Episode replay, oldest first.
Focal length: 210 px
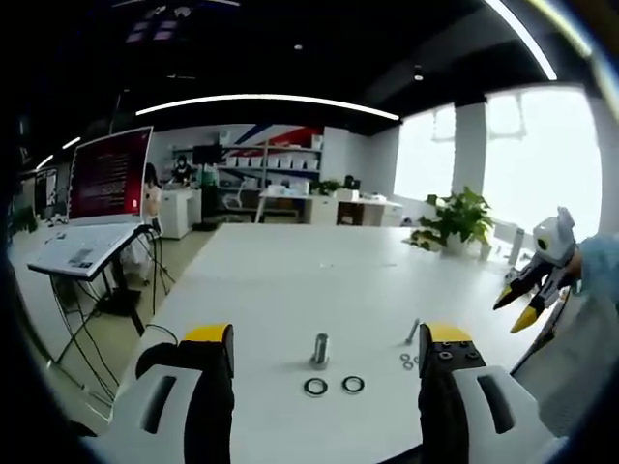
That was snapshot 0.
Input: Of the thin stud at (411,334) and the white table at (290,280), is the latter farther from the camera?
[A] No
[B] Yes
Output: [B] Yes
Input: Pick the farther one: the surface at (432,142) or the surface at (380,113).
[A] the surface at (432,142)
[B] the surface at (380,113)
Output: [B] the surface at (380,113)
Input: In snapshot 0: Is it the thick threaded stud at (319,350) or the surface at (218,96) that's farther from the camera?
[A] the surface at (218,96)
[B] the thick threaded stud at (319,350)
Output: [A] the surface at (218,96)
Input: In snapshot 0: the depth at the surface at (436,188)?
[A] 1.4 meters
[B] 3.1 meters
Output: [B] 3.1 meters
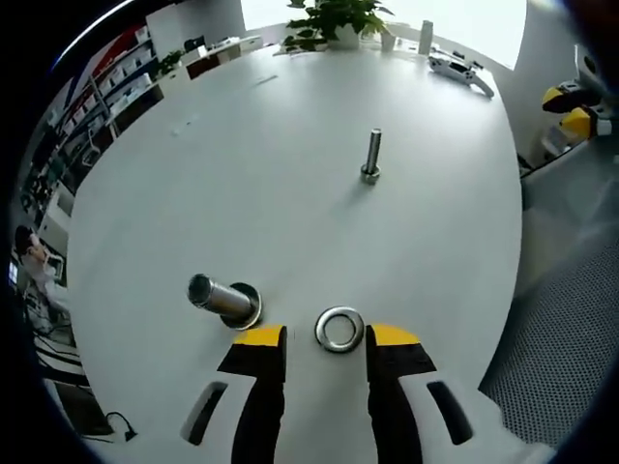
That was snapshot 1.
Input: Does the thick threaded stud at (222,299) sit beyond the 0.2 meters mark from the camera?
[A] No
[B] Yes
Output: [A] No
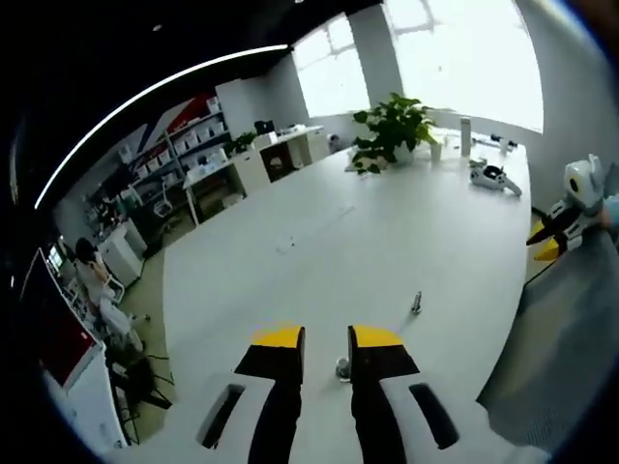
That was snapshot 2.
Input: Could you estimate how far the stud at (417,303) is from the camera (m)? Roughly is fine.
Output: 0.3 meters
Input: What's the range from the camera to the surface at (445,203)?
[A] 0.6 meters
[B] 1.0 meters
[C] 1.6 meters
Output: [A] 0.6 meters
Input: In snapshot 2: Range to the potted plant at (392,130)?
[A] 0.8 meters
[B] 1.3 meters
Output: [A] 0.8 meters
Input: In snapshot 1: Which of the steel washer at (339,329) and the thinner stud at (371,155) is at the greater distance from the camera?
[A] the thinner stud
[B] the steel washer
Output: [A] the thinner stud
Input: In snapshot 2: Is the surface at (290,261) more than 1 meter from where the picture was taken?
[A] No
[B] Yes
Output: [A] No
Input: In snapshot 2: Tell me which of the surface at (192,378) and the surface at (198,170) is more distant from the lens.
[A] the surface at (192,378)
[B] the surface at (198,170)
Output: [B] the surface at (198,170)
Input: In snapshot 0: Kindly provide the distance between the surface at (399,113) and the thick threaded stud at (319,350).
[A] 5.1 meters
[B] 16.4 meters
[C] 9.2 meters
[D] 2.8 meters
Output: [A] 5.1 meters
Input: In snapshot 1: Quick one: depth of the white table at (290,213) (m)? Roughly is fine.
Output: 0.2 meters
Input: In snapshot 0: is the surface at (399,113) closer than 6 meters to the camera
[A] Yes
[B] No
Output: [A] Yes
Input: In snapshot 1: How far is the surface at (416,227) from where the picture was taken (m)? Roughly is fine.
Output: 0.2 meters
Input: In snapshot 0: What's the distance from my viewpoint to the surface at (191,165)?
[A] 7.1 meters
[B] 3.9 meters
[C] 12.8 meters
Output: [B] 3.9 meters
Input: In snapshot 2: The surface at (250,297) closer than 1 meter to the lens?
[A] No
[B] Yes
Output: [B] Yes
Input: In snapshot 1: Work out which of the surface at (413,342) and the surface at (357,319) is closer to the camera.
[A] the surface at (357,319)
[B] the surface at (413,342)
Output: [B] the surface at (413,342)
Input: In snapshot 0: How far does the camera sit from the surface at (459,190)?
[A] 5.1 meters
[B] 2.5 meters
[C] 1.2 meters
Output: [B] 2.5 meters
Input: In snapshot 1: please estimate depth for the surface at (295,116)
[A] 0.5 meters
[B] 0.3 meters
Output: [B] 0.3 meters
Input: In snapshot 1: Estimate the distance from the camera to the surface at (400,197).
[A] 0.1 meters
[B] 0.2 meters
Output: [B] 0.2 meters
